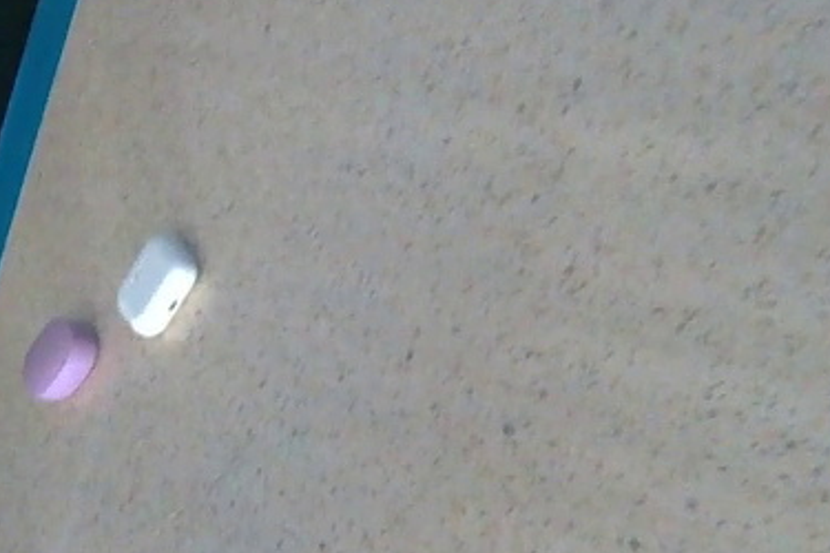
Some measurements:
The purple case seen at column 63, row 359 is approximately 43 mm in width.
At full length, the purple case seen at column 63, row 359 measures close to 62 mm.
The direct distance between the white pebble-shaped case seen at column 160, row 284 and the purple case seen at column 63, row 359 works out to 95 mm.
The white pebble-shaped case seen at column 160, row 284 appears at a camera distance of 515 mm.
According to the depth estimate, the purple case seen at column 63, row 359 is 563 mm from the camera.
